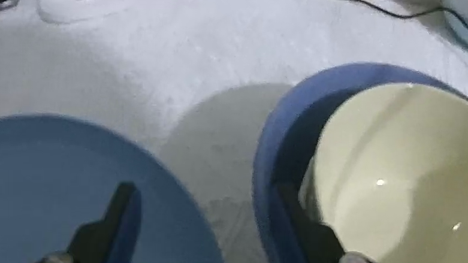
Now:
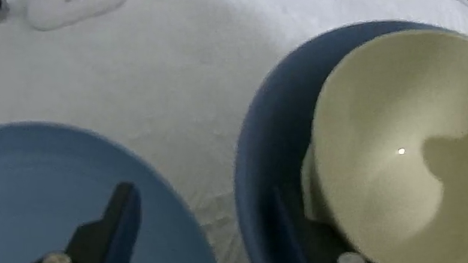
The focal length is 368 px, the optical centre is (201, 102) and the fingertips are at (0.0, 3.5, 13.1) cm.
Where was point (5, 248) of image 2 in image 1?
[11, 235]
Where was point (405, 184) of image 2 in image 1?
[381, 212]
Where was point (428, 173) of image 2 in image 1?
[402, 204]
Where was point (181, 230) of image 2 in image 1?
[184, 226]
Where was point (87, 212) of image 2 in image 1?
[90, 213]
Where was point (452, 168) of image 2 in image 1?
[424, 201]
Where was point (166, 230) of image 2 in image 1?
[168, 227]
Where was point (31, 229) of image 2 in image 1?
[40, 217]
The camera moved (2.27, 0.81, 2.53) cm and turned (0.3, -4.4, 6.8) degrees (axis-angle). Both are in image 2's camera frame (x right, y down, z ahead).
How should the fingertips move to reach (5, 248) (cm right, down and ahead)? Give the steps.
Same point in image 1: (11, 235)
Lens distortion: too large to triangulate
Depth ≈ 16.6 cm
Right of the camera ≈ -10.6 cm
Down from the camera ≈ 7.9 cm
From the fingertips = (right, down, depth) − fingertips = (-10.6, 7.9, 16.6) − (0.0, 3.5, 13.1) = (-10.6, 4.4, 3.5) cm
Between the fingers? no
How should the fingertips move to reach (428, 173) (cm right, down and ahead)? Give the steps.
Same point in image 1: (402, 204)
Lens distortion: too large to triangulate
Depth ≈ 15.0 cm
Right of the camera ≈ 10.9 cm
Down from the camera ≈ 3.4 cm
From the fingertips = (right, down, depth) − fingertips = (10.9, 3.4, 15.0) − (0.0, 3.5, 13.1) = (10.9, -0.1, 1.9) cm
Between the fingers? no
